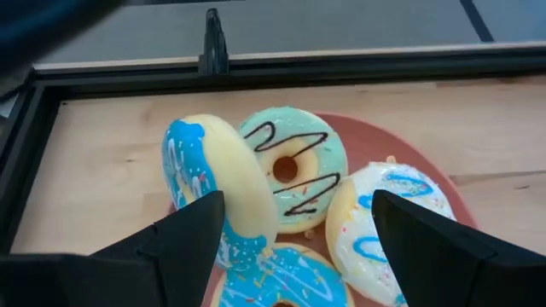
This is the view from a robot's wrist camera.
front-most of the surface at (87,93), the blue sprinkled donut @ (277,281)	the blue sprinkled donut @ (277,281)
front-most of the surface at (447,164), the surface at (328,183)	the surface at (328,183)
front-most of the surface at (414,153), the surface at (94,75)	the surface at (414,153)
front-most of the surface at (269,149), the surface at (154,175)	the surface at (269,149)
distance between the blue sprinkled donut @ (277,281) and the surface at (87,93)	9.2 inches
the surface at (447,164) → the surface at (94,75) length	12.4 inches
